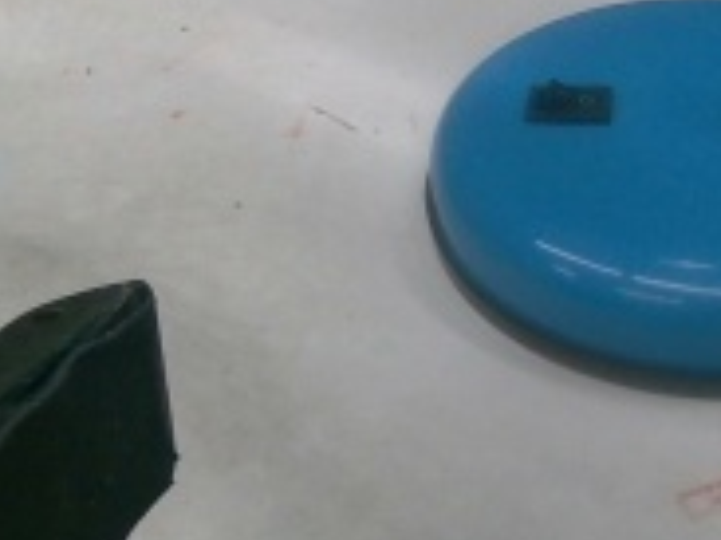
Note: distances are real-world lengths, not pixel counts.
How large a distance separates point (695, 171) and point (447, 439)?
3.16 inches

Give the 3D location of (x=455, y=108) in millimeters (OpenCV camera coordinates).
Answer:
(25, -42, 221)

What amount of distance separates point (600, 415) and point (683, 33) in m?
0.120

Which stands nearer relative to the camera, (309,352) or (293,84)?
(309,352)

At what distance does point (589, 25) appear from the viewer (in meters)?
0.238

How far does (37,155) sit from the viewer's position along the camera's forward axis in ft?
0.935

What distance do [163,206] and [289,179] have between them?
0.116 ft

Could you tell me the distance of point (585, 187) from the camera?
184mm

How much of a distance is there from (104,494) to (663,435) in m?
0.115

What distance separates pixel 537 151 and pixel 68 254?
5.02 inches

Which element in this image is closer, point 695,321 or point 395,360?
point 695,321

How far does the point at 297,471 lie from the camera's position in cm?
17.4

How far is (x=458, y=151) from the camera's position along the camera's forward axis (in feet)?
0.677

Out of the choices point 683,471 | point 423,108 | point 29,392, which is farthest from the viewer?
point 423,108

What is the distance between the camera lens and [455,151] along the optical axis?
20.7 centimetres

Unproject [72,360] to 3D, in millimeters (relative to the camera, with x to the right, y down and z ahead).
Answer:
(-23, 8, 77)

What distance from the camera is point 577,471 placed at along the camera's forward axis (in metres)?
0.159

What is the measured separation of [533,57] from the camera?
0.755ft

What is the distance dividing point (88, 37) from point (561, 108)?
210 millimetres

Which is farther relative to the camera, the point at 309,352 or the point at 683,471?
the point at 309,352

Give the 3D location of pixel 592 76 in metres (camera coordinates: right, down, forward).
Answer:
(0.061, -0.050, 0.217)

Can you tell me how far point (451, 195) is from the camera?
0.661ft

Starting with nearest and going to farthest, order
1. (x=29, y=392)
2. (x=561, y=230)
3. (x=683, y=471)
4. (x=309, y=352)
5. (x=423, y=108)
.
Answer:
(x=29, y=392)
(x=683, y=471)
(x=561, y=230)
(x=309, y=352)
(x=423, y=108)
